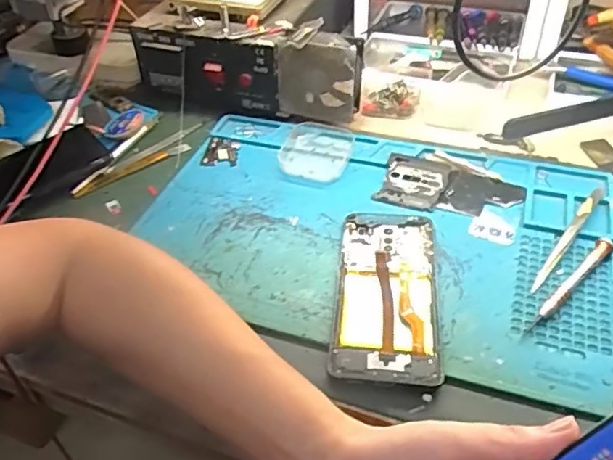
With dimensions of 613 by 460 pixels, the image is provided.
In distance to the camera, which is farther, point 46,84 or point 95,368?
point 46,84

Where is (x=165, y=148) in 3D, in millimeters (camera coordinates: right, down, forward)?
(-142, -82, 574)

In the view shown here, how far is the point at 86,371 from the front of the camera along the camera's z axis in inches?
21.58

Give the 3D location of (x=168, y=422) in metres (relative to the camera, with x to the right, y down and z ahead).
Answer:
(-0.124, 0.173, 0.512)

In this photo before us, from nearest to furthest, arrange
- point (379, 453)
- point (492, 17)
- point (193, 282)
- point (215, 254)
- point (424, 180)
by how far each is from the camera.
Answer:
point (379, 453), point (193, 282), point (215, 254), point (424, 180), point (492, 17)

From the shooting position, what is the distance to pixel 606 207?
1.571ft

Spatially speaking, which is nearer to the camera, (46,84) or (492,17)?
(46,84)

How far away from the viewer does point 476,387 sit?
0.366 metres

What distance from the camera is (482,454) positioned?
267mm

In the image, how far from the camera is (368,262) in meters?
0.435

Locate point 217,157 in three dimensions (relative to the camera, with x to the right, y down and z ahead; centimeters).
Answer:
(-8.7, -7.0, 55.6)

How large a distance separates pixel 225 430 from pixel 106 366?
0.841ft

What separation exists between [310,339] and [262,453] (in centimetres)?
9.6

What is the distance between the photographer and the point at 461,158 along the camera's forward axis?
0.535 m

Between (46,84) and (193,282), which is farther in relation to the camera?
(46,84)

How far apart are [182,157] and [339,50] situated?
18.3cm

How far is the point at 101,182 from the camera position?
0.542m

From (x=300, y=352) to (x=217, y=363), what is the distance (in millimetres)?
77

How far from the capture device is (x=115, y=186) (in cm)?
53.5

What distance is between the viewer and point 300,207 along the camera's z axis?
1.634 feet

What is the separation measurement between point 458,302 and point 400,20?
18.51 inches

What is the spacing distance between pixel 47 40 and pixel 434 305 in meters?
0.574

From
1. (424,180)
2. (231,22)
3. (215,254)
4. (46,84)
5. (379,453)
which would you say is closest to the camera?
(379,453)
